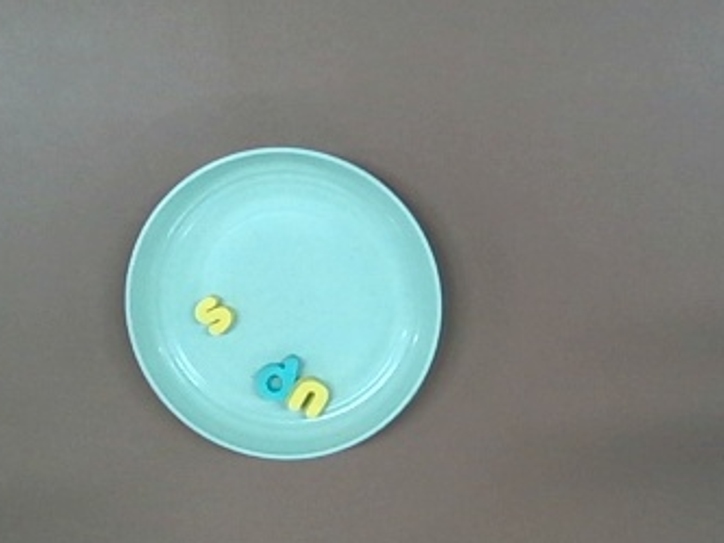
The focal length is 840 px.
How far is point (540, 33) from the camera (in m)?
0.518
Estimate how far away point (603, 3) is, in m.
0.514
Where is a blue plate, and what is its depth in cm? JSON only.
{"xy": [290, 233], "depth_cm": 53.9}
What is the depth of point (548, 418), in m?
0.562
